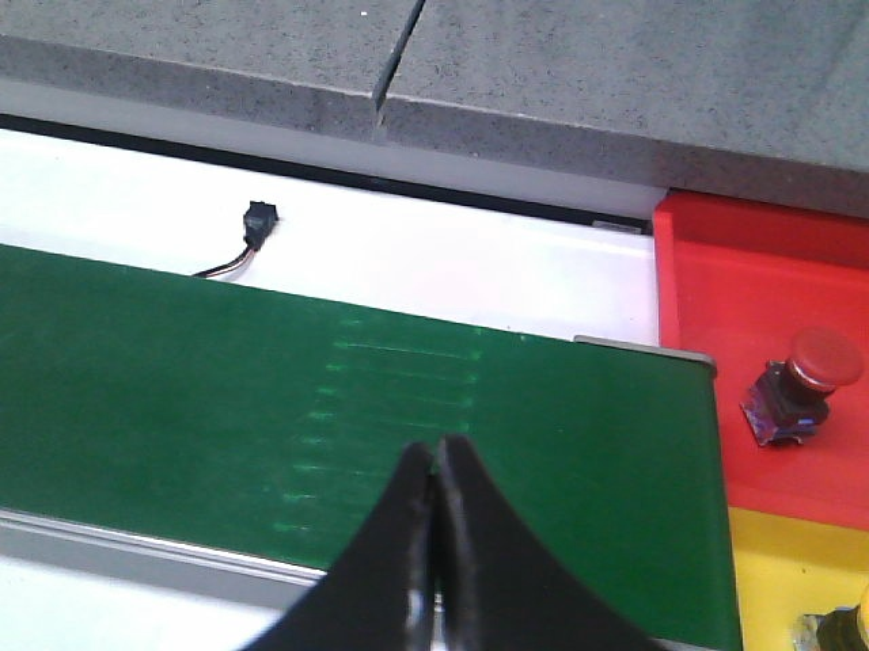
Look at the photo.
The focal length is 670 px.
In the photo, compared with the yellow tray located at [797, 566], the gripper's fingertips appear higher.
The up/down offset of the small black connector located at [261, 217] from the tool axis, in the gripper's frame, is 4.1 centimeters down.
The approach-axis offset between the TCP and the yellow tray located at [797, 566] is 19.9 centimeters.
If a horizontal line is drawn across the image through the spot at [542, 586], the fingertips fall above it.
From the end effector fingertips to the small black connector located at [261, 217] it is 42.3 centimeters.
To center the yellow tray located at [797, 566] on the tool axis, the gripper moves 19.6 centimeters to the right and 18.9 centimeters down.
